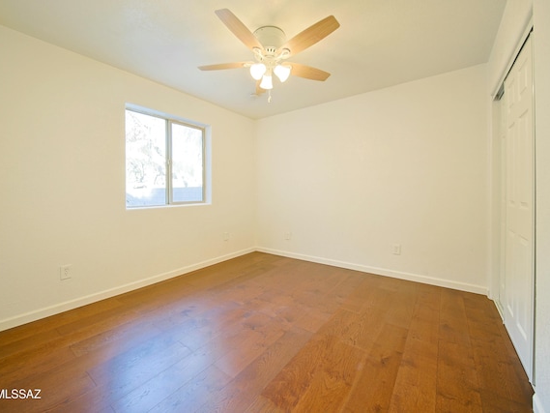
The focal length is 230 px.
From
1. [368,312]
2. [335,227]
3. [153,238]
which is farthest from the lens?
[335,227]

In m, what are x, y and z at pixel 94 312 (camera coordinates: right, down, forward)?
(-1.75, 1.02, 2.16)

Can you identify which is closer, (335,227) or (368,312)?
(368,312)

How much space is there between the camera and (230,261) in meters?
3.86

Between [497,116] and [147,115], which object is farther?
[147,115]

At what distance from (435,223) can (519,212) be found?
3.98 ft

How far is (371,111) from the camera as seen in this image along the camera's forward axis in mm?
3248

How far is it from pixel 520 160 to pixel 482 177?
1.09 m

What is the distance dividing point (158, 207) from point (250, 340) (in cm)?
209

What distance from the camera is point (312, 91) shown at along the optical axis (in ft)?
10.5

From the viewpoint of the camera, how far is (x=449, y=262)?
2.82 m

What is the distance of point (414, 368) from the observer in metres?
1.53

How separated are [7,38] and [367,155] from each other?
3.89 meters

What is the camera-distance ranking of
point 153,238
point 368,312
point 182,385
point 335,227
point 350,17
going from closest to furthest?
1. point 182,385
2. point 350,17
3. point 368,312
4. point 153,238
5. point 335,227

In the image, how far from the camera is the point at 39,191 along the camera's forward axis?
2.02 m

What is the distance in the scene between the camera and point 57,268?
213 centimetres

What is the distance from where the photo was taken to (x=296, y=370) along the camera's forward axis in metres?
1.49

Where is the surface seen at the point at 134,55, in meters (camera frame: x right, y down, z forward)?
(-1.42, -1.52, 2.28)

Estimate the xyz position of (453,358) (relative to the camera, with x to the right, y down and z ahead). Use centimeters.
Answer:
(121, 104, 163)

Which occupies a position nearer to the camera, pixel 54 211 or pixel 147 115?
pixel 54 211

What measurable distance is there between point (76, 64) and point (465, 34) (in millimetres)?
3624

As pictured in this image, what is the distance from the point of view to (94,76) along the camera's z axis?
7.71ft

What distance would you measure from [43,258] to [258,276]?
227cm
